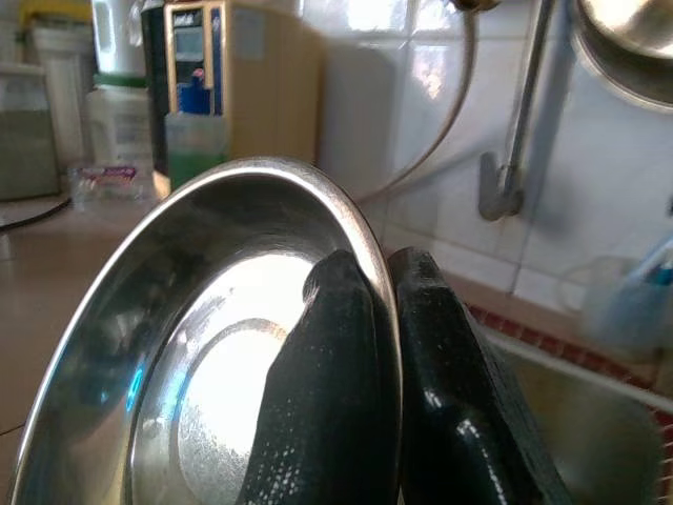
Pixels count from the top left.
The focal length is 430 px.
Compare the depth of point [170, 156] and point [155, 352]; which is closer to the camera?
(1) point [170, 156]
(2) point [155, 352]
(2)
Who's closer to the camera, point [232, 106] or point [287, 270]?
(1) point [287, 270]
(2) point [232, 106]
(1)
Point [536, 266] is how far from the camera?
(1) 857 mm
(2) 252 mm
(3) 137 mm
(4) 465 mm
(4)
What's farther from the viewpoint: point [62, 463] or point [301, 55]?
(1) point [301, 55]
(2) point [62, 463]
(1)
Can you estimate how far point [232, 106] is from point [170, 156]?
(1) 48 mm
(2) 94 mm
(2)
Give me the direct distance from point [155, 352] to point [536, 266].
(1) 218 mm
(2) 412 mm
(2)
